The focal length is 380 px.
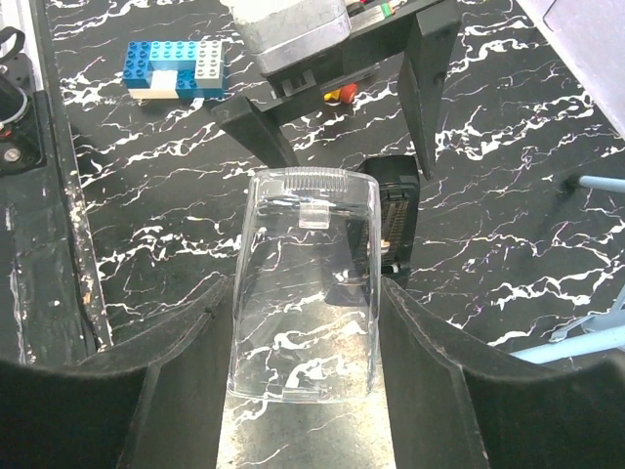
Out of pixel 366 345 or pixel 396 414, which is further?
pixel 366 345

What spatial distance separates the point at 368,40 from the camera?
198mm

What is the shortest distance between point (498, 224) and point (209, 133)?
392 millimetres

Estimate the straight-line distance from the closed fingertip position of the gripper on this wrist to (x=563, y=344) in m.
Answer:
0.245

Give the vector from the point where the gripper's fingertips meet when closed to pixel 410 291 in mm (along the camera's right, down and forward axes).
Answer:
(114, 42, 294)

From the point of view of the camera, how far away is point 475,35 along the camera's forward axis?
0.581m

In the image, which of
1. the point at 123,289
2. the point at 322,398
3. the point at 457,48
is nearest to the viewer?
the point at 322,398

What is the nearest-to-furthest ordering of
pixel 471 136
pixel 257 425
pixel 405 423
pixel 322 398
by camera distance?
pixel 405 423 < pixel 322 398 < pixel 257 425 < pixel 471 136

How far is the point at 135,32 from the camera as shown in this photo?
57.5cm

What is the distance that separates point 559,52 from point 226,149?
515mm

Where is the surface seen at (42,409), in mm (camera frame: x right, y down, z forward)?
(-31, 20, 44)

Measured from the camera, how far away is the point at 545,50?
57.2 centimetres

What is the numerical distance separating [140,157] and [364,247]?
1.482 feet

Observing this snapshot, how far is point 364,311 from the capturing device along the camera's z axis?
139 millimetres

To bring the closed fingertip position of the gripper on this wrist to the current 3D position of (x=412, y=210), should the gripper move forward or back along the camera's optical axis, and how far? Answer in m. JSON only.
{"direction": "forward", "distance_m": 0.145}

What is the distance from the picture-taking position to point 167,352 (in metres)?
0.078

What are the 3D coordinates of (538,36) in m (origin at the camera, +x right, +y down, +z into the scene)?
(0.346, -0.309, 0.581)

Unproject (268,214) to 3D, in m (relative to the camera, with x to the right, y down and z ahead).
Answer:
(-0.016, -0.008, 0.136)

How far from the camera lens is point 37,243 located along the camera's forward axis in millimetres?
463

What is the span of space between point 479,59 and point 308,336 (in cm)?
58.2

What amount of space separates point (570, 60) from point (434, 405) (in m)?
0.669

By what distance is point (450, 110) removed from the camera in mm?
532

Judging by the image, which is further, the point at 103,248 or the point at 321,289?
the point at 103,248

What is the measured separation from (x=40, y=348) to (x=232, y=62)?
17.49 inches

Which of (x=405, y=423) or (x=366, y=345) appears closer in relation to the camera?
(x=405, y=423)

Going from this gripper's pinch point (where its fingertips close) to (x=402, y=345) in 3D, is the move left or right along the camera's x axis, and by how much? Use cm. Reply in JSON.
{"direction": "right", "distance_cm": 2.6}

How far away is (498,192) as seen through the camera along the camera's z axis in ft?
1.602
